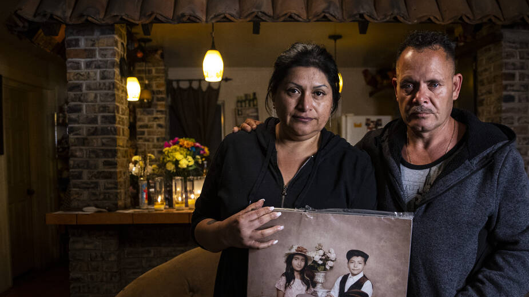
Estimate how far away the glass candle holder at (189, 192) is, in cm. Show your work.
Edges: (189, 176), (190, 208)
True size ≈ 28.6 cm
Size in pixels = √((190 - 189)² + (208 - 176)²) = 32 px
Focal length ≈ 450 px
Depth = focal length · true size / size in pixels = 450 · 28.6 / 32 = 402.2 cm
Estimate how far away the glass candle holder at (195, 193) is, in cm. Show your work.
Edges: (193, 176), (193, 208)
True size ≈ 28.7 cm
Size in pixels = 208 - 176 = 32 px
Depth = focal length · true size / size in pixels = 450 · 28.7 / 32 = 403.6 cm
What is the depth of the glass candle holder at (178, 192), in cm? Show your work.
Edges: (178, 176), (179, 208)
True size ≈ 28.2 cm
Size in pixels = √((179 - 178)² + (208 - 176)²) = 32 px
Depth = focal length · true size / size in pixels = 450 · 28.2 / 32 = 396.6 cm
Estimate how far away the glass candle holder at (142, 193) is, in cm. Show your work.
Edges: (142, 177), (143, 208)
True size ≈ 27.7 cm
Size in pixels = √((143 - 142)² + (208 - 177)²) = 31 px
Depth = focal length · true size / size in pixels = 450 · 27.7 / 31 = 402.1 cm
